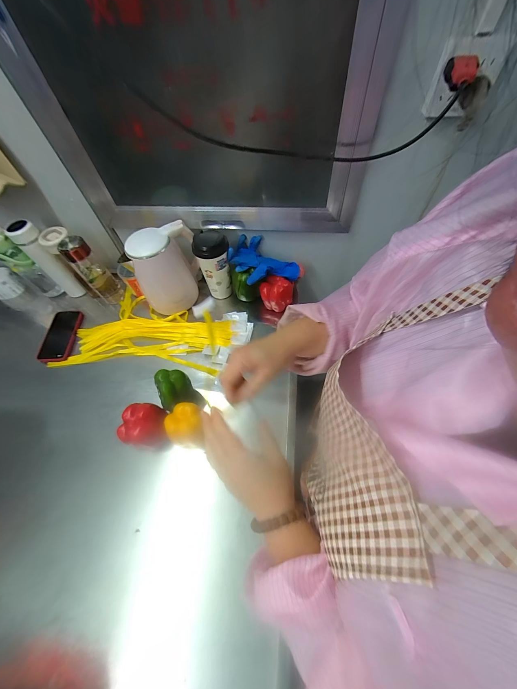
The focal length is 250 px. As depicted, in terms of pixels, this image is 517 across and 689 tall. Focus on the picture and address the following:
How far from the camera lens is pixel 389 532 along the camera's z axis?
16.8 cm

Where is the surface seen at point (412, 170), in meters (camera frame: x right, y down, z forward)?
(0.299, -0.337, 0.493)

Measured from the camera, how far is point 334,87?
65.9 cm

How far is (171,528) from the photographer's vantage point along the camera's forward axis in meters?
0.485

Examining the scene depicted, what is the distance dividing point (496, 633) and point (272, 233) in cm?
70.0

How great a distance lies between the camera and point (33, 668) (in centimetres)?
40.1

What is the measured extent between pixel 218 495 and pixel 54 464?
1.177 ft

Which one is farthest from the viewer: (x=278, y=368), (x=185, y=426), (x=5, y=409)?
(x=5, y=409)

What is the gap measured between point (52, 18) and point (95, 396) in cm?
66.0

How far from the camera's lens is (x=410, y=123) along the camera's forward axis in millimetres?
433

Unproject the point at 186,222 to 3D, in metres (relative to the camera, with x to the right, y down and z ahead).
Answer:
(-0.183, -0.309, 0.650)

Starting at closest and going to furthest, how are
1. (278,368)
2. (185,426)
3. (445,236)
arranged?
(445,236) → (278,368) → (185,426)

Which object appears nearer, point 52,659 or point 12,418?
point 52,659

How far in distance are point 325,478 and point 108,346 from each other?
2.163ft

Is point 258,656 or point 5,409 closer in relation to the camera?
point 258,656

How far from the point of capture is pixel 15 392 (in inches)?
25.38

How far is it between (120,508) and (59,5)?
823mm

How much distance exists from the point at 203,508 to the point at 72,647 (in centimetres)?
27.6

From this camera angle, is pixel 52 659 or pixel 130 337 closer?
pixel 52 659

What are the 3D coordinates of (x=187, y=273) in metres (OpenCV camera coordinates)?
(-0.204, -0.205, 0.736)

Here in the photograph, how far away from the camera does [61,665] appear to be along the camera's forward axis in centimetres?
40.0

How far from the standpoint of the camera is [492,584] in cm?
11.9

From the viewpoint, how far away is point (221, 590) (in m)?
0.430
